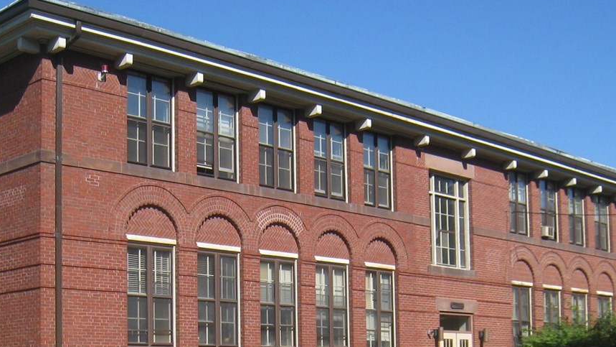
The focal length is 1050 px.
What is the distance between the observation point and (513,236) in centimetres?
3148

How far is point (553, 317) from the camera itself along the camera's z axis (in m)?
33.1

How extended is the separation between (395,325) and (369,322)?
0.93 m

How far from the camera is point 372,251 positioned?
25912 millimetres

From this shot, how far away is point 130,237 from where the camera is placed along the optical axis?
67.2 ft

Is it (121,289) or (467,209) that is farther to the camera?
(467,209)

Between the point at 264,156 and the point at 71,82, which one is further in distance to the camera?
the point at 264,156

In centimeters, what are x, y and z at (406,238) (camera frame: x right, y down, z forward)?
(254, 165, 2688)

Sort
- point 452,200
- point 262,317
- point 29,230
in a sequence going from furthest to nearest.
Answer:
point 452,200 → point 262,317 → point 29,230

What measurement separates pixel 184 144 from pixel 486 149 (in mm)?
11335

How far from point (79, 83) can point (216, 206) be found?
392 centimetres

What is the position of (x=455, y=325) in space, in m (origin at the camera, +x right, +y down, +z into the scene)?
(4.12, 4.25, 29.21)

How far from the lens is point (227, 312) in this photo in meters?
22.2

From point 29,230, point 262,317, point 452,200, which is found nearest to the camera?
point 29,230

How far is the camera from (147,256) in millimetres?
20772

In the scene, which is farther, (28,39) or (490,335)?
(490,335)

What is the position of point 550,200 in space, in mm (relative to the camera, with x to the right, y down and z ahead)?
(7796, 876, 33704)

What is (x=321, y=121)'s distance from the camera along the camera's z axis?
25.1 meters

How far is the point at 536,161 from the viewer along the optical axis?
1264 inches

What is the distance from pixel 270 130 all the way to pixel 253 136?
2.22ft

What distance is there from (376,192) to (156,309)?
7709mm

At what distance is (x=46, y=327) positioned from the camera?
18.9m

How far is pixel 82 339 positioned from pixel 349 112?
8.91 metres
